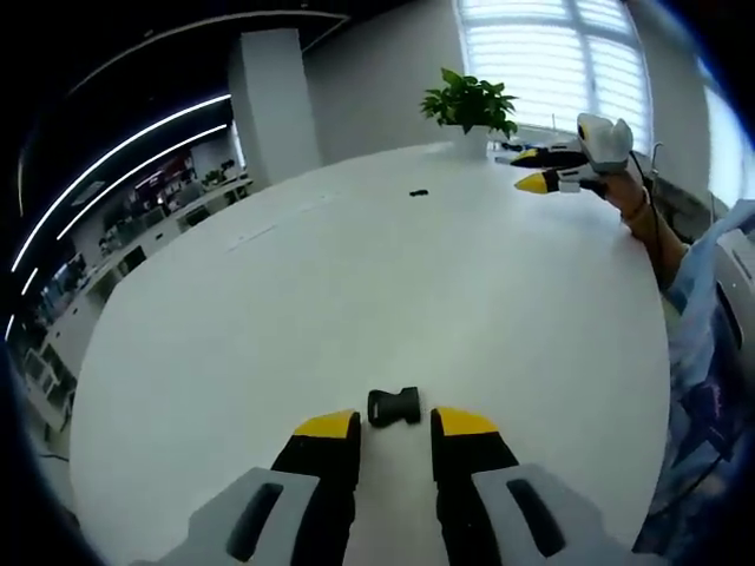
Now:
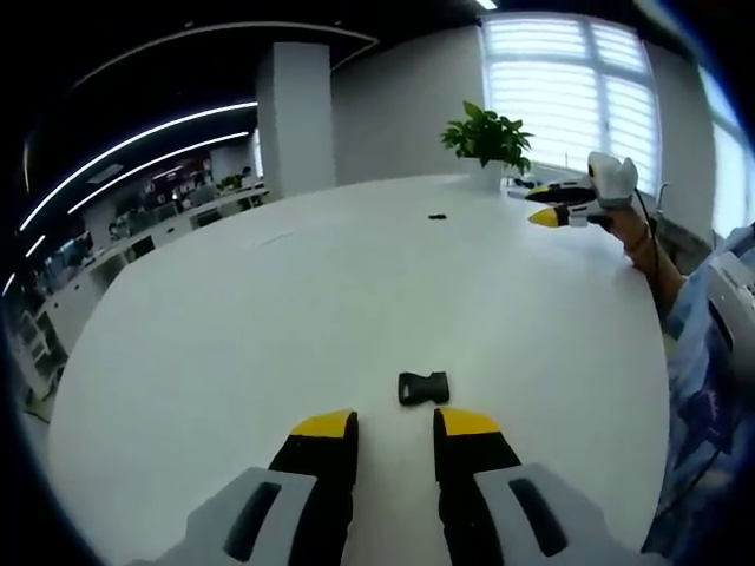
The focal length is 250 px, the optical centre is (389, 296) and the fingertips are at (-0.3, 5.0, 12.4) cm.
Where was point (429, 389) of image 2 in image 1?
[400, 407]
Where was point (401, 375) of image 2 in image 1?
[371, 393]
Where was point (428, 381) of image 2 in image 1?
[399, 398]
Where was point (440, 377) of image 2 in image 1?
[411, 393]
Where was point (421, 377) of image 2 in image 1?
[391, 395]
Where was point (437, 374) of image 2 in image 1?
[408, 389]
